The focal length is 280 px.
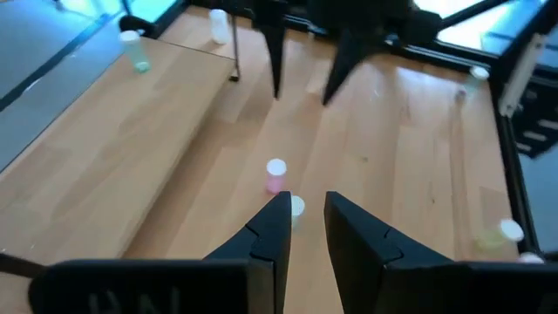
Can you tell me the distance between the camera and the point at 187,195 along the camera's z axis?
1.358ft

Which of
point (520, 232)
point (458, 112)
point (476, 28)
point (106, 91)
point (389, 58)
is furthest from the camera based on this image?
point (476, 28)

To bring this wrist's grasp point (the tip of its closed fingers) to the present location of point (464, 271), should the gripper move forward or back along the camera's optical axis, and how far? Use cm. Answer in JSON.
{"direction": "back", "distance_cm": 7.4}

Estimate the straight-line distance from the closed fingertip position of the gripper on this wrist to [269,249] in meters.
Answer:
0.05

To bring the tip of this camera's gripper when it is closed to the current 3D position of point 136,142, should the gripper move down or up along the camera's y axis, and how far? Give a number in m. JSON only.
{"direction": "up", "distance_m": 0.043}

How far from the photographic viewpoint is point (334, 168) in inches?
18.11

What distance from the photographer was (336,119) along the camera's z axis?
20.48 inches

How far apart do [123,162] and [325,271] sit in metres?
0.31

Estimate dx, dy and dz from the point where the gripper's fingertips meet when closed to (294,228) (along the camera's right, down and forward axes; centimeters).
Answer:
(0.8, 7.8, 29.0)

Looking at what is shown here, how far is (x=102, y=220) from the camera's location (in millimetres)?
339

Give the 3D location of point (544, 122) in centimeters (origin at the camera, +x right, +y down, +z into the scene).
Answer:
(60.4, -8.5, 64.1)

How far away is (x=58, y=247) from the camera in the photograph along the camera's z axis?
0.32 meters

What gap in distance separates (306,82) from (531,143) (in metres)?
0.44

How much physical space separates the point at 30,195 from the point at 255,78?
39.7 cm

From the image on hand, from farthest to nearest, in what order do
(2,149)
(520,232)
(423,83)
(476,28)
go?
(2,149)
(476,28)
(423,83)
(520,232)

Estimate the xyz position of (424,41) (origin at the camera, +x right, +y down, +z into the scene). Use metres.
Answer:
(0.120, -0.099, 0.235)

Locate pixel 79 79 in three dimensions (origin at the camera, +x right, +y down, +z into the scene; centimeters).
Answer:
(-125.9, -49.7, 174.2)

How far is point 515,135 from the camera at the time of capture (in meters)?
0.53

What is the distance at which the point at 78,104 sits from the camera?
429 mm

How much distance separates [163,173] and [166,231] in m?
0.08

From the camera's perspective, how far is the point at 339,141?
0.49 m

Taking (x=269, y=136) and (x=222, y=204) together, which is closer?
(x=222, y=204)

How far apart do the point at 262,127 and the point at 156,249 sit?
0.829 feet

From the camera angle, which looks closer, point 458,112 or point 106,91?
point 106,91

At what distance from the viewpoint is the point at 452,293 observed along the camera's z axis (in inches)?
1.46

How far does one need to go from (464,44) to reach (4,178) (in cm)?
89.5

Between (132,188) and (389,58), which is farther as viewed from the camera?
(389,58)
